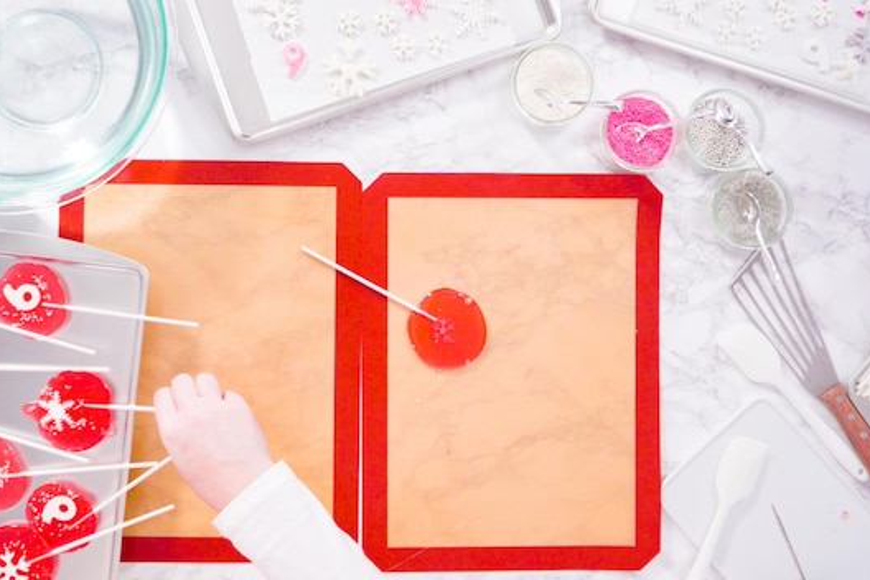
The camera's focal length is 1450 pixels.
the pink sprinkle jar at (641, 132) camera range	110.8 cm.
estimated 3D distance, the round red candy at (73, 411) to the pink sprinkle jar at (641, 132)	47.3 cm.
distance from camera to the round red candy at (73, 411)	99.7 cm.
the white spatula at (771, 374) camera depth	113.2 cm.
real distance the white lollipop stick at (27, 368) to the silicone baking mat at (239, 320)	17.6 cm.
